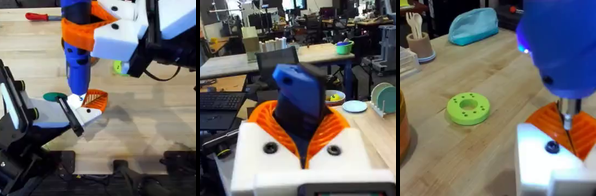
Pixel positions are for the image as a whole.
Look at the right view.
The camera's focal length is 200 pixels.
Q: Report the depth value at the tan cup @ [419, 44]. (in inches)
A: It's about 21.8 in away.
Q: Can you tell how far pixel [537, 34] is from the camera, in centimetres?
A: That's 7.4 cm.
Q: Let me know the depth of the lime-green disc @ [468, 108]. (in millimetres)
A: About 432 mm from the camera.
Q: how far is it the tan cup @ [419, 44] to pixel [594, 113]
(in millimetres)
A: About 484 mm.
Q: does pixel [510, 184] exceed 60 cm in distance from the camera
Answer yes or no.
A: No.
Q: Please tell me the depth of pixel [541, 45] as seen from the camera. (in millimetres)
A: About 76 mm from the camera.
